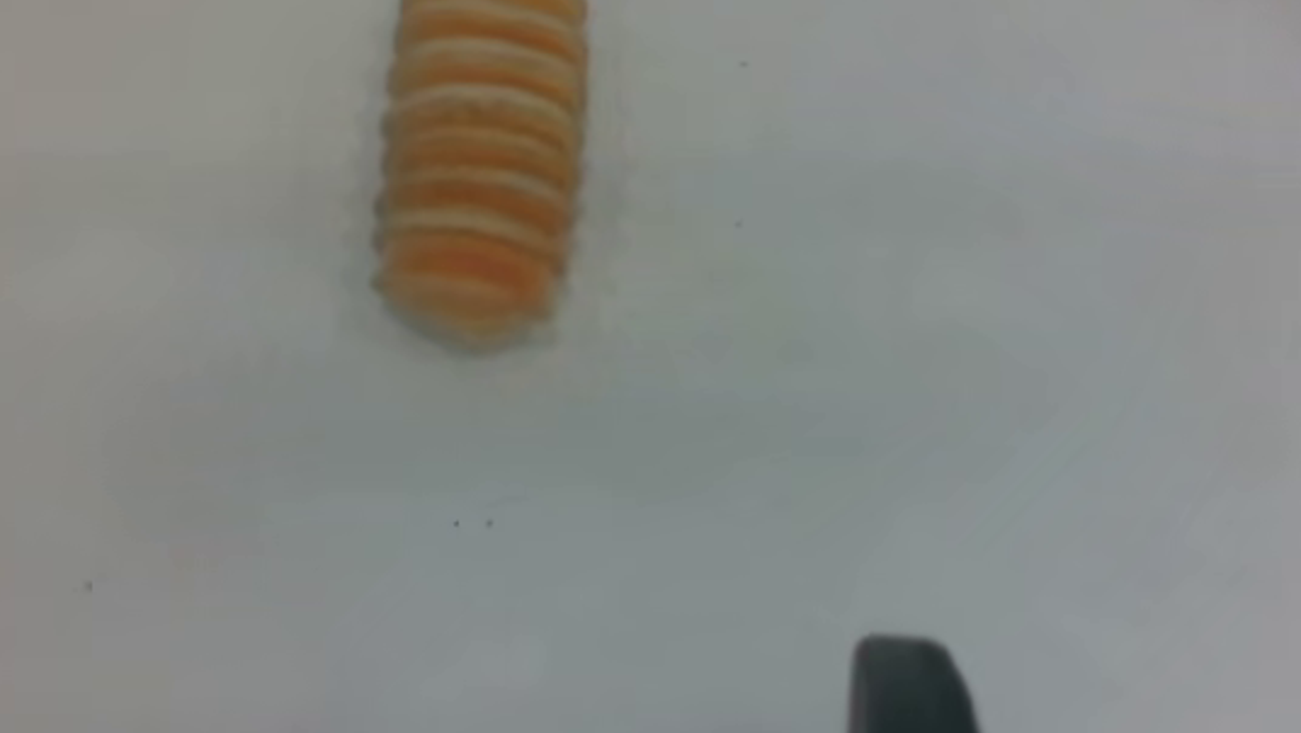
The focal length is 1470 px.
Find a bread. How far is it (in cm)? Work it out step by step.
Pixel: (486, 83)
Edges: (387, 132), (581, 147)
Size in the image = sqrt((581 - 387)^2 + (147 - 132)^2) = 195 px
True size: about 6.0 cm
Distance = focal length * true size / size in the image = 1470 * 6.0 / 195 = 45.2 cm
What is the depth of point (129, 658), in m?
0.422
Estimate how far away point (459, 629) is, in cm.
42.7
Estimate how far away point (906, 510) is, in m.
0.446
